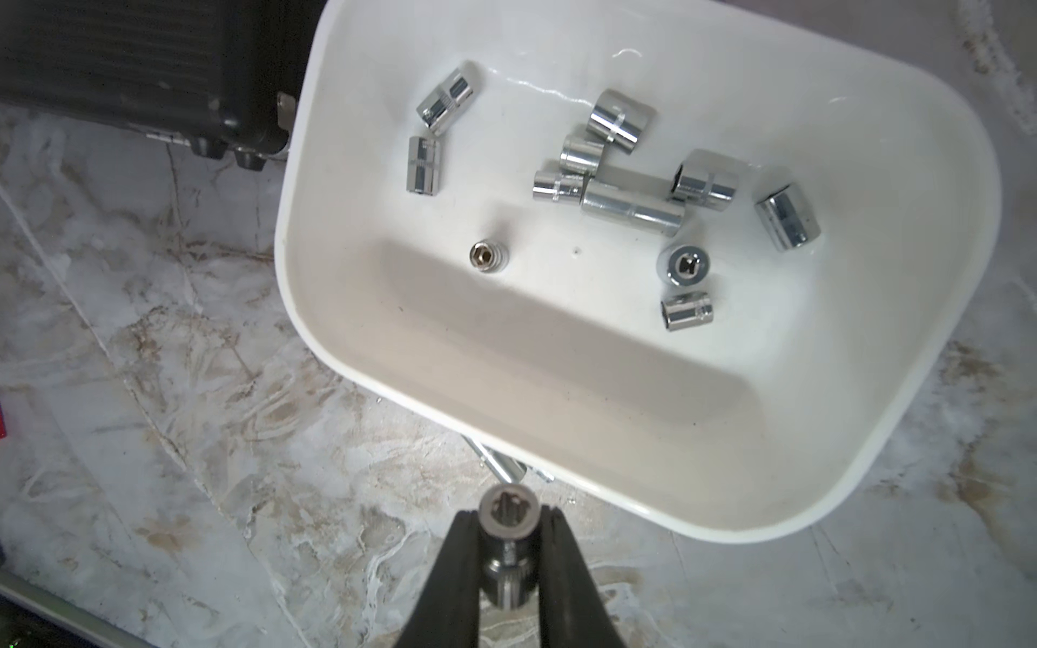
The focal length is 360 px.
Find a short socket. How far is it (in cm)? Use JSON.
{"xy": [617, 122], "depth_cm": 17.1}
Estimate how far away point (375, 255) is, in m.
0.212
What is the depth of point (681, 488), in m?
0.159
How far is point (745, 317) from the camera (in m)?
0.187
